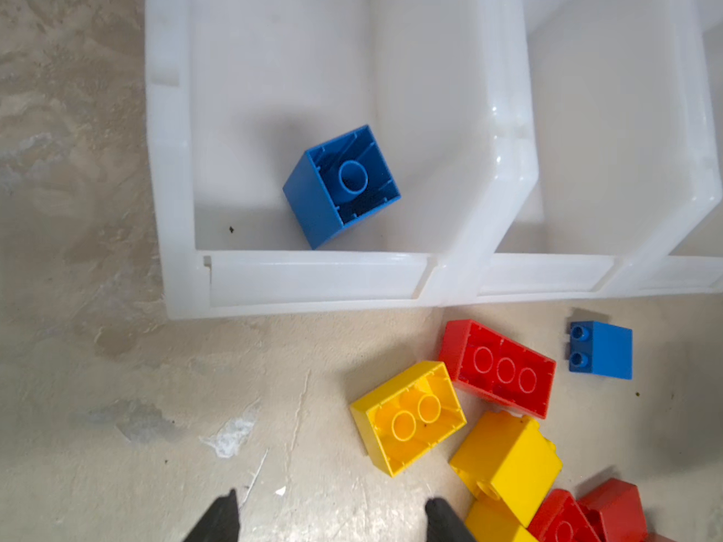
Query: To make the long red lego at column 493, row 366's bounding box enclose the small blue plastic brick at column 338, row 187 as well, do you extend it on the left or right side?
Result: left
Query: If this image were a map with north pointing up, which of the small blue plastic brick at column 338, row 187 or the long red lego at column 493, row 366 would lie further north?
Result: the small blue plastic brick
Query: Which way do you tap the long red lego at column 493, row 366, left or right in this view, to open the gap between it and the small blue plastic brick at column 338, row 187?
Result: right
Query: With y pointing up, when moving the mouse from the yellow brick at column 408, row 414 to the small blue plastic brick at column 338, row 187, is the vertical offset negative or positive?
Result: positive
